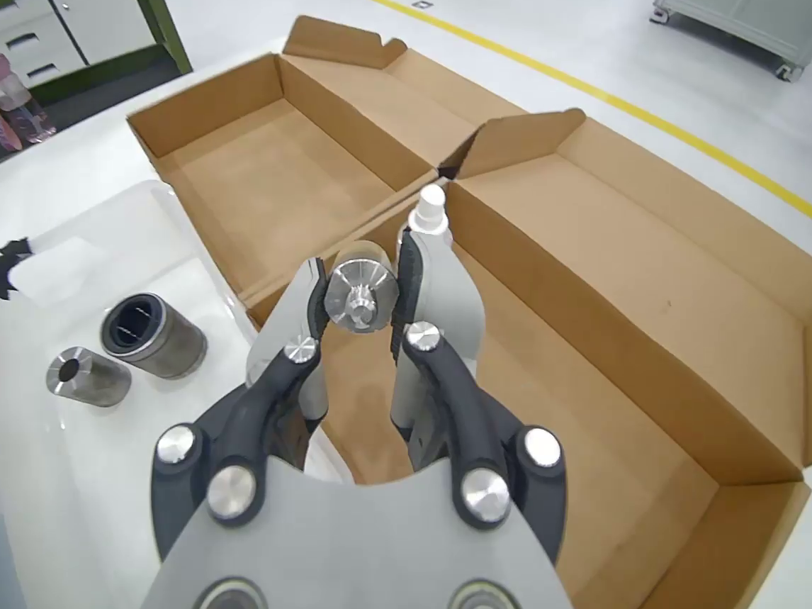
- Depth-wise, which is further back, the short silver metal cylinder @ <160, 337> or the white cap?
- The short silver metal cylinder lies farther out.
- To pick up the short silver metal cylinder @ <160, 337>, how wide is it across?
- About 0.051 m, judging by the image.
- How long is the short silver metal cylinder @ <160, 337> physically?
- It's 0.081 m long.
